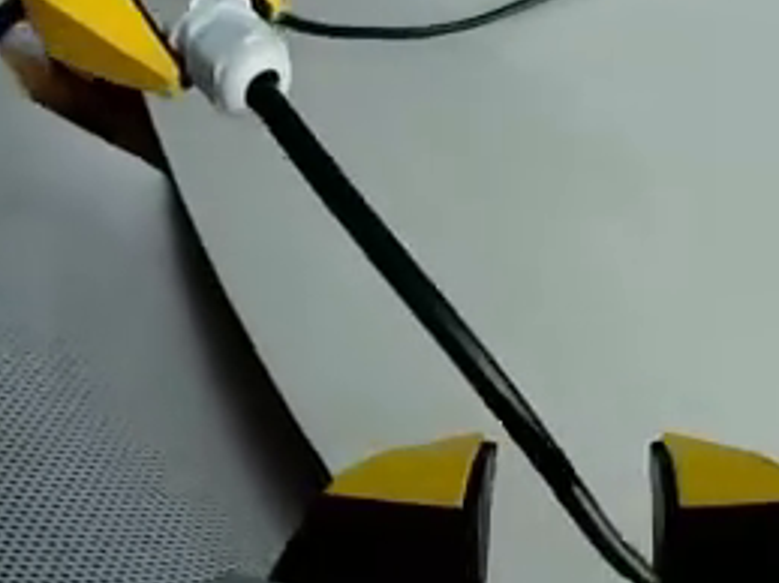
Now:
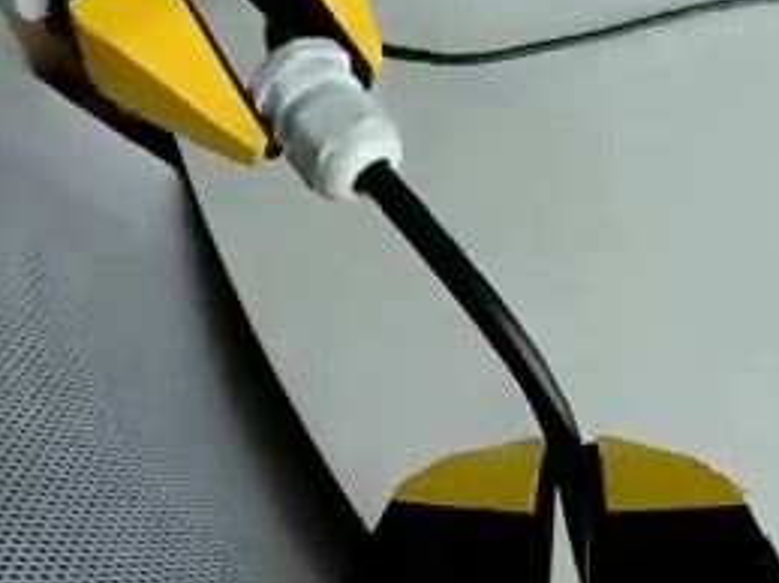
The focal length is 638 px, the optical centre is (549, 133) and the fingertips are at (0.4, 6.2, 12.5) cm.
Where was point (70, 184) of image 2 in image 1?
[61, 191]
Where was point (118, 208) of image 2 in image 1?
[107, 210]
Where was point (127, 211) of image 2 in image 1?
[116, 212]
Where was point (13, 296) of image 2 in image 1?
[7, 292]
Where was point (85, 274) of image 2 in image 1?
[75, 272]
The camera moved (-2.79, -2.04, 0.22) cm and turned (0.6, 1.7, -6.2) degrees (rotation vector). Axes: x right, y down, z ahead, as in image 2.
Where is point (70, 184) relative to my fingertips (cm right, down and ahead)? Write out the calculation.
In image 1: (61, 191)
Lens distortion: too large to triangulate
Depth ≈ 24.2 cm
Right of the camera ≈ -23.0 cm
Down from the camera ≈ 2.5 cm
From the fingertips = (right, down, depth) - fingertips = (-23.0, 2.5, 24.2) - (0.4, 6.2, 12.5) = (-23.4, -3.7, 11.7) cm
If I closed now, would that point be between the fingertips? no
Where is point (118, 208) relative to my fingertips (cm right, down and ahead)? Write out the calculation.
In image 1: (107, 210)
Lens distortion: too large to triangulate
Depth ≈ 26.7 cm
Right of the camera ≈ -21.7 cm
Down from the camera ≈ 3.8 cm
From the fingertips = (right, down, depth) - fingertips = (-21.7, 3.8, 26.7) - (0.4, 6.2, 12.5) = (-22.1, -2.4, 14.2) cm
If I closed now, would that point be between the fingertips? no
